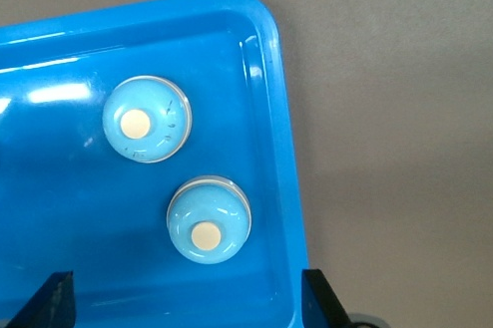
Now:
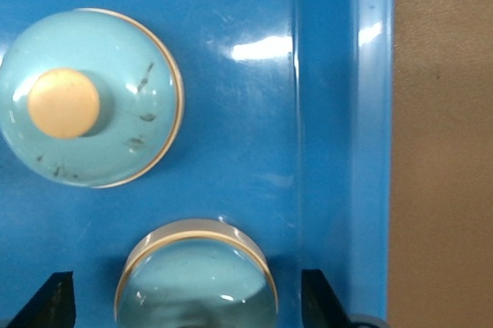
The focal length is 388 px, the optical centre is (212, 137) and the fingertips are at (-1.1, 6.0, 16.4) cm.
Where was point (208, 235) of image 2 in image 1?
[210, 181]
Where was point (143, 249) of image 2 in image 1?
[179, 190]
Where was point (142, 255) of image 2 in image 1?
[179, 193]
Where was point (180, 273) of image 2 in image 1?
[196, 198]
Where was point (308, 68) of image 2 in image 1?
[253, 91]
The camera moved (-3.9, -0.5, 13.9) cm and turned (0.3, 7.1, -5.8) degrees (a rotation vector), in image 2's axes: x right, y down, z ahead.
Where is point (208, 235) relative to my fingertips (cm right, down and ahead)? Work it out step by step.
Match in image 1: (210, 181)
Lens distortion: small
With the camera's turn undone = (210, 181) rotated by (-0.3, -7.1, 5.8) degrees = (157, 181)
Parallax in y = 181 - 235 = -54 px
Pixels from centre = 181 - 137 = 44 px
Depth = (focal length × move down - pixels from centre × move ahead) / parallax = (388 × (-0.5) - 44 × 13.9) / (-54) = (-194 - 611.6) / (-54) = -805.6 / (-54) = 14.9 cm
Right of the camera = (x - centre x) × depth / focal length = (208 - 212) × 14.9 / 388 = -0.2 cm
Down from the camera = (y - centre y) × depth / focal length = (235 - 137) × 14.9 / 388 = 3.8 cm
From the fingertips = (right, down, depth) - fingertips = (-0.2, 3.8, 14.9) - (-1.1, 6.0, 16.4) = (0.9, -2.2, -1.5) cm
Would the fingertips close on that exact spot? no
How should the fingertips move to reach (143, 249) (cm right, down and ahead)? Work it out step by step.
Match in image 1: (179, 190)
Lens distortion: small
With the camera's turn undone = (179, 190) rotated by (-0.3, -7.1, 5.8) degrees = (124, 187)
Parallax in y = 187 - 249 = -62 px
Pixels from centre = 187 - 137 = 50 px
Depth = (focal length × move down - pixels from centre × move ahead) / parallax = (388 × (-0.5) - 50 × 13.9) / (-62) = (-194 - 695) / (-62) = -889 / (-62) = 14.3 cm
Right of the camera = (x - centre x) × depth / focal length = (143 - 212) × 14.3 / 388 = -2.5 cm
Down from the camera = (y - centre y) × depth / focal length = (249 - 137) × 14.3 / 388 = 4.1 cm
From the fingertips = (right, down, depth) - fingertips = (-2.5, 4.1, 14.3) - (-1.1, 6.0, 16.4) = (-1.4, -1.9, -2.1) cm
Would the fingertips close on that exact spot? no
